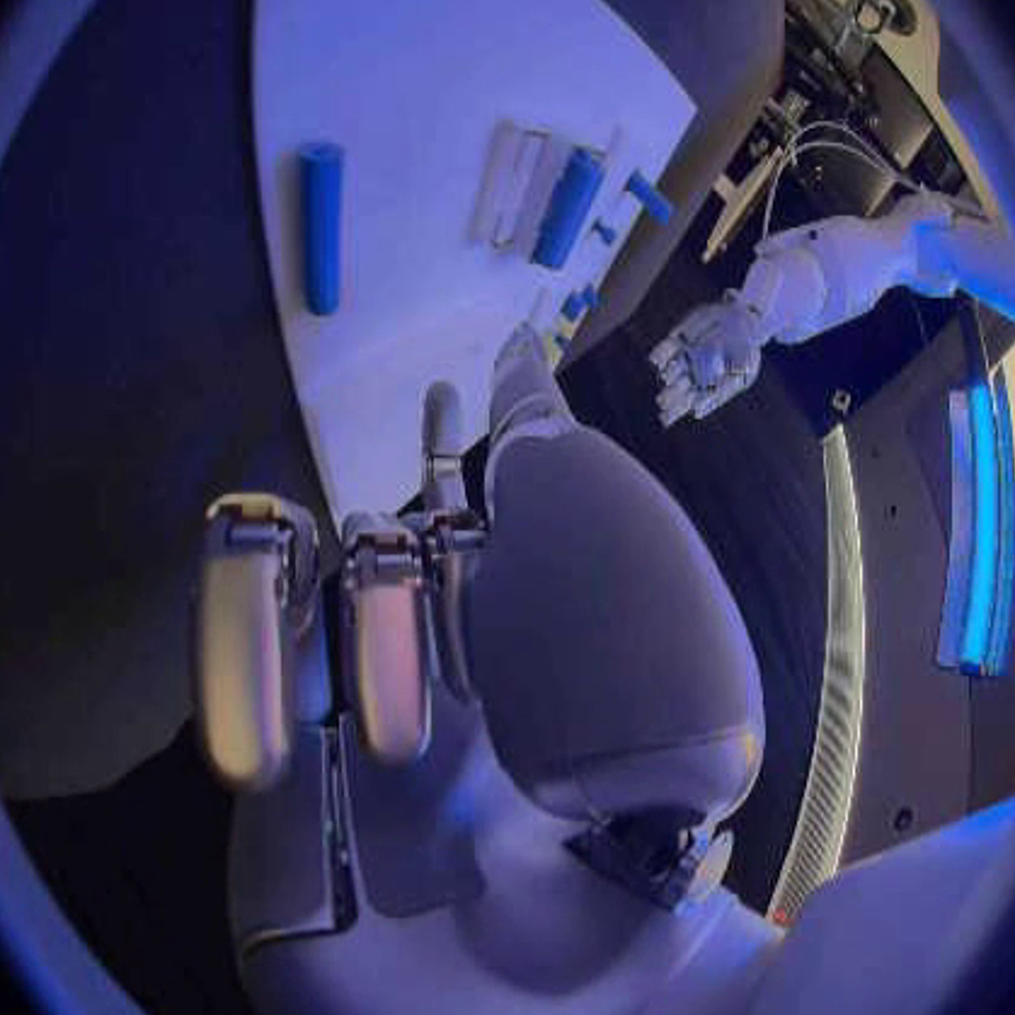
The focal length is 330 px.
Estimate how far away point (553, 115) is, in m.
0.136
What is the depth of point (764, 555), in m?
1.153
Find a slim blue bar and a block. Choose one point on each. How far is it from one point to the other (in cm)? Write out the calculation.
Slim blue bar: pixel (320, 224), depth ~ 8.6 cm
Block: pixel (570, 207), depth ~ 16.4 cm
Difference across the image ~ 11.5 cm
Depth difference = 16.4 - 8.6 = 7.8 cm
Total distance = sqrt(difference across the image**2 + depth difference**2) = sqrt(11.5**2 + 7.8**2) = 13.9 cm
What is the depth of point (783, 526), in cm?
126.5
